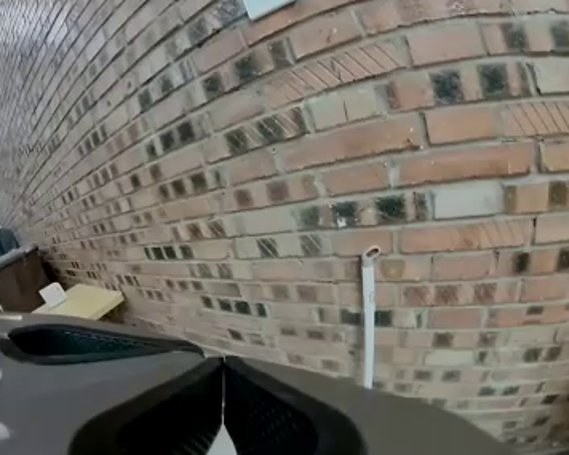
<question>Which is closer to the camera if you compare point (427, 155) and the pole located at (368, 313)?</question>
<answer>point (427, 155)</answer>
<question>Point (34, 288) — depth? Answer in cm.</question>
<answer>102.6cm</answer>
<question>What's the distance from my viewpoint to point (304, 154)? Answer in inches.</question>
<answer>17.1in</answer>
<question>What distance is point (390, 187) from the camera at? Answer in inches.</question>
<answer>16.0in</answer>
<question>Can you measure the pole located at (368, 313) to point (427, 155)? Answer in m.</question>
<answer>0.313m</answer>
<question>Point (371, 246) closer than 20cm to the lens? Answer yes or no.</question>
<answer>no</answer>
